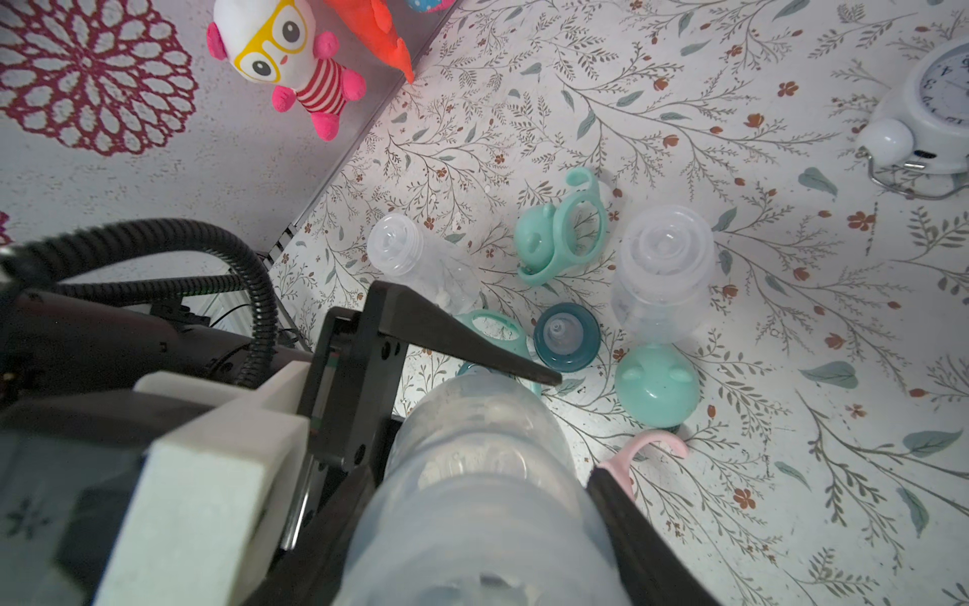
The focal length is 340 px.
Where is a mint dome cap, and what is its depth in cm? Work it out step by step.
Location: (654, 385)
Endpoints: (629, 414), (684, 357)
Span in the image = sqrt((684 - 629)^2 + (414 - 357)^2) = 79 px
Actual span ≈ 6.2 cm
Distance = focal length * actual span / span in the image = 340 * 6.2 / 79 = 26.7 cm
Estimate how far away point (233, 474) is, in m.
0.06
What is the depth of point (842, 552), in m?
0.24
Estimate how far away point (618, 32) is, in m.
0.44
